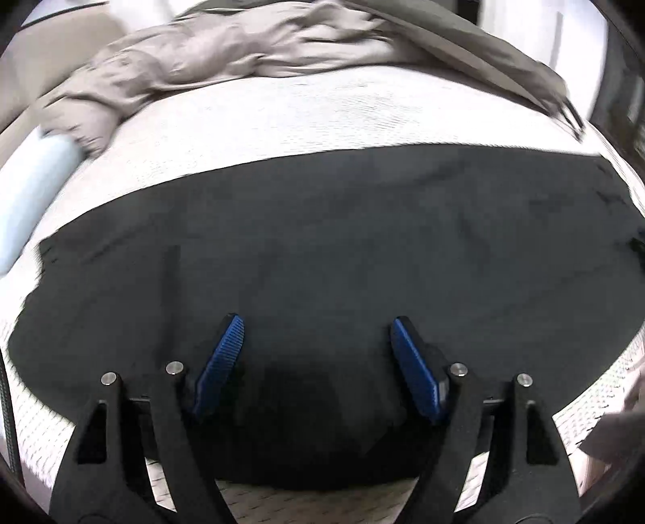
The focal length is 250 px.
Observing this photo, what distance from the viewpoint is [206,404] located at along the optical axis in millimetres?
65

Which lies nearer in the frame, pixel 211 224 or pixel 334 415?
pixel 334 415

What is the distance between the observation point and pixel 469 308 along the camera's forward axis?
0.125 m

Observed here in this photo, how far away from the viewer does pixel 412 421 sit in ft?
0.312

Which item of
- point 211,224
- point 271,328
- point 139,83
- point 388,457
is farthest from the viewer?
point 139,83

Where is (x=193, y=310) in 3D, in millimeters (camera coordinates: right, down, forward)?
(-72, 30, 133)

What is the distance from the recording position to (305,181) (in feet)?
0.640

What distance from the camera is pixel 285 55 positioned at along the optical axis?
1.368 ft

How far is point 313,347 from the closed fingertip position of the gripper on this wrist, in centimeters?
1.5

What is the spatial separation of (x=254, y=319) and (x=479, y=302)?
0.434ft

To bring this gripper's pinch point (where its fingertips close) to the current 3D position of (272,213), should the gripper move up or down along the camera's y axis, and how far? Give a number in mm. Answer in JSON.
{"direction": "up", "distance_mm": 69}

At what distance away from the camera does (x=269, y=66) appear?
430 millimetres

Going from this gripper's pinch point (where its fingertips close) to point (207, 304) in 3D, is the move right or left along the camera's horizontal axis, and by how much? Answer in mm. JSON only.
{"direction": "left", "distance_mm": 63}

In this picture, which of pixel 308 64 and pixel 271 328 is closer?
pixel 271 328

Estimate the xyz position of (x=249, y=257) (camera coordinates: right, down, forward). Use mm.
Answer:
(-41, -2, 153)

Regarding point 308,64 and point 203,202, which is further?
point 308,64

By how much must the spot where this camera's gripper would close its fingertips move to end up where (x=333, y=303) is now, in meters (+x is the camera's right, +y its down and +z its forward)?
(0.010, -0.011, 0.002)

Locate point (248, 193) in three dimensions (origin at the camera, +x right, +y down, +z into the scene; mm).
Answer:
(-54, -53, 191)

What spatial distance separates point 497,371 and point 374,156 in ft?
0.661

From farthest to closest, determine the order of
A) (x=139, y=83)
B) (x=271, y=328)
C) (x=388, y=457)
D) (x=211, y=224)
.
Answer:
1. (x=139, y=83)
2. (x=211, y=224)
3. (x=271, y=328)
4. (x=388, y=457)

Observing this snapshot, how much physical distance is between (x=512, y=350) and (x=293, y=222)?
0.166 metres

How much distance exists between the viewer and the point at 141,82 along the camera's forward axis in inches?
15.55

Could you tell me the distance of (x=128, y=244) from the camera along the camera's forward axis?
16.8cm

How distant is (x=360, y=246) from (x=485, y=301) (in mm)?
87

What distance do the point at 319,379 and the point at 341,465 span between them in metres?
0.045

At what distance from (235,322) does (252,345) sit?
0.062ft

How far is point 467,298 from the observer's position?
0.128 meters
